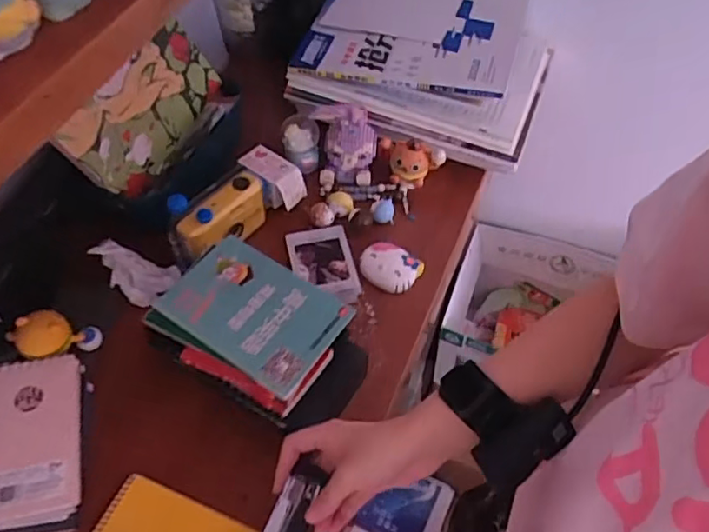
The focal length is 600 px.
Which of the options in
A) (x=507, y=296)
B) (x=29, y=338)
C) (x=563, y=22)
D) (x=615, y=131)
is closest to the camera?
(x=29, y=338)

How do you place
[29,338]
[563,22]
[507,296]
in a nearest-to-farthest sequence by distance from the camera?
1. [29,338]
2. [563,22]
3. [507,296]

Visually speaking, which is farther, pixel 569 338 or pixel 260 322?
pixel 260 322

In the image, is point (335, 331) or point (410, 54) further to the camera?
point (410, 54)

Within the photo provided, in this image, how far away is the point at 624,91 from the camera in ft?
3.04

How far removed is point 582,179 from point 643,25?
26.7 cm

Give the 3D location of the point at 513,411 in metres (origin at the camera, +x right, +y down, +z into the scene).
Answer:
(0.112, 0.102, 0.415)

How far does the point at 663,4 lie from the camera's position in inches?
33.54

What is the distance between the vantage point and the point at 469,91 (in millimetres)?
677

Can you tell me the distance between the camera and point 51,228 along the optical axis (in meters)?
0.61

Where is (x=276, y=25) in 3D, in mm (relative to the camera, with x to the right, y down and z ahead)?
(-105, -328, 830)

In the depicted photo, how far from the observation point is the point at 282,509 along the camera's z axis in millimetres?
473

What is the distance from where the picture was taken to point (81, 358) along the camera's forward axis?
0.59 meters

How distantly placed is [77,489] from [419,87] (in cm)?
53.1

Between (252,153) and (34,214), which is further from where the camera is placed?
(252,153)

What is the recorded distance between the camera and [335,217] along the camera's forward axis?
0.69m

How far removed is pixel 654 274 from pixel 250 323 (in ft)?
1.05

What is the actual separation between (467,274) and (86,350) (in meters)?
0.77

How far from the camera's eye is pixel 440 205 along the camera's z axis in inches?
27.96

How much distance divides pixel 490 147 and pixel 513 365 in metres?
0.34

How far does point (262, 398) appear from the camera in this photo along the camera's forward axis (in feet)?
1.65

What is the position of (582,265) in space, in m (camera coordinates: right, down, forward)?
(0.419, -0.001, 1.084)

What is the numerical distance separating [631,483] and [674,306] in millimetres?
122
